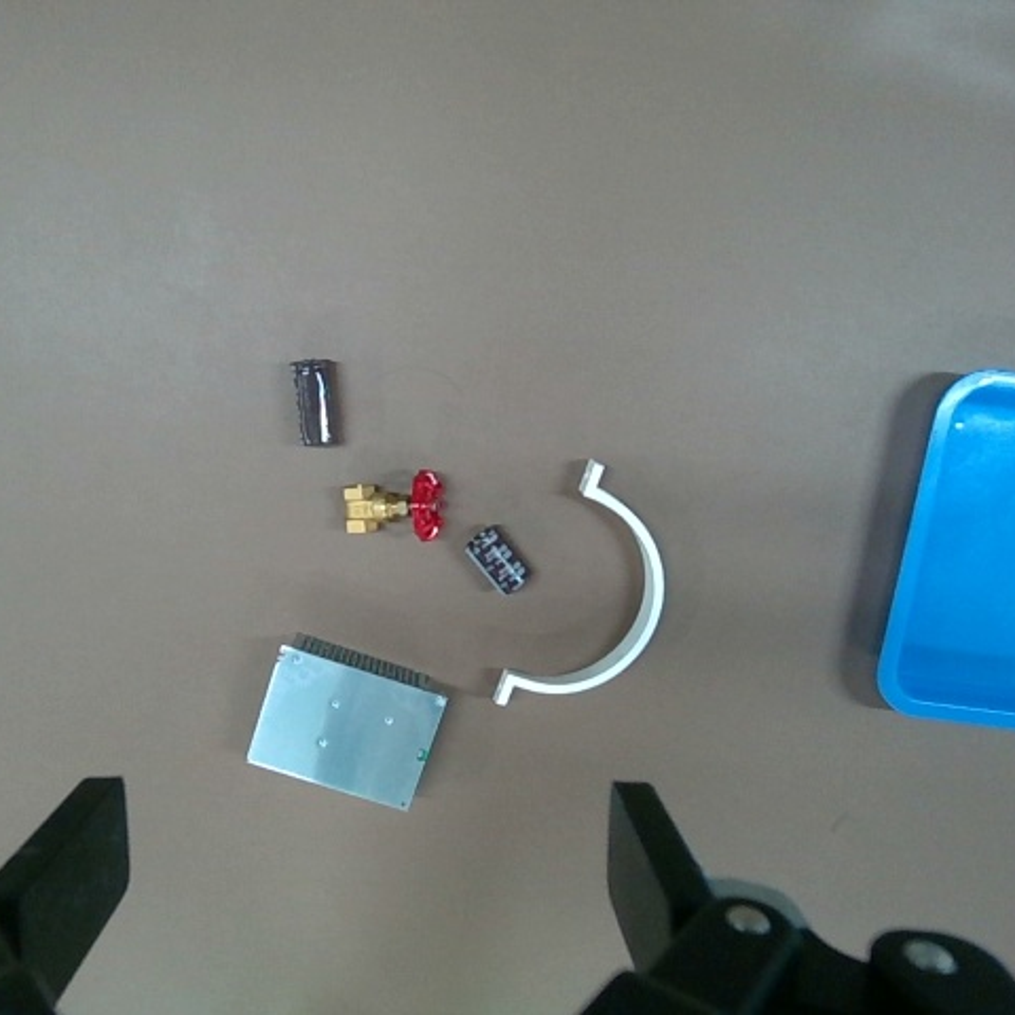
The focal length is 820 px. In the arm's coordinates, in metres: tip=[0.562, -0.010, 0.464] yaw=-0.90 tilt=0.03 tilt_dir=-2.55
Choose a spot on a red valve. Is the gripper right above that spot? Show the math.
Red valve: at (423, 506)
Spot straight below the gripper: (407, 524)
Offset right in the picture ≈ 0.013 m
Offset up in the picture ≈ 0.019 m
Picture right, in the arm's axes = (cos(yaw), sin(yaw)) = (cos(-0.90), sin(-0.90)) = (0.622, -0.783)
Picture up, in the arm's axes = (-sin(yaw), cos(yaw)) = (0.783, 0.622)
Move = offset right * picture right + offset up * picture up = 0.013 * (0.622, -0.783) + 0.019 * (0.783, 0.622) = (0.023, 0.002) m
Target = tip + move = (0.562, -0.010) + (0.023, 0.002) = (0.585, -0.008) m
Distance to move = sqrt(0.023^2 + 0.002^2) = 0.023 m
Lined up (within 0.02 m)? 0.023 >= 0.02, so no
